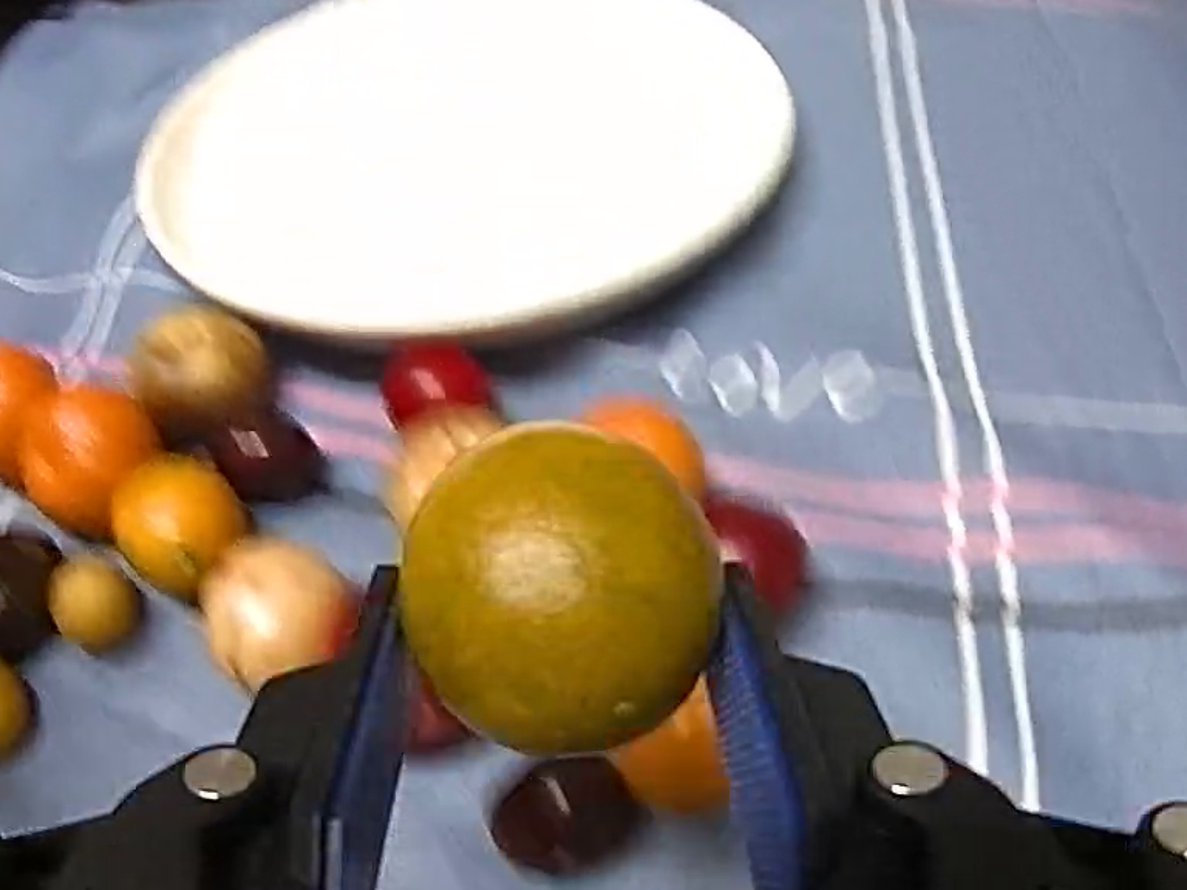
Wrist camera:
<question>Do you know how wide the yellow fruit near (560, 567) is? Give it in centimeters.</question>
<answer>I'd say 3.9 cm.</answer>
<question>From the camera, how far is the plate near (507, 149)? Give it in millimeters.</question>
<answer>The depth is 384 mm.</answer>
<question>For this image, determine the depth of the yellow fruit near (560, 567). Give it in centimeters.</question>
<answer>10.5 cm or so.</answer>
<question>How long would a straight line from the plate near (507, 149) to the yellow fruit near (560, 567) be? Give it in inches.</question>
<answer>Approximately 11.8 in.</answer>
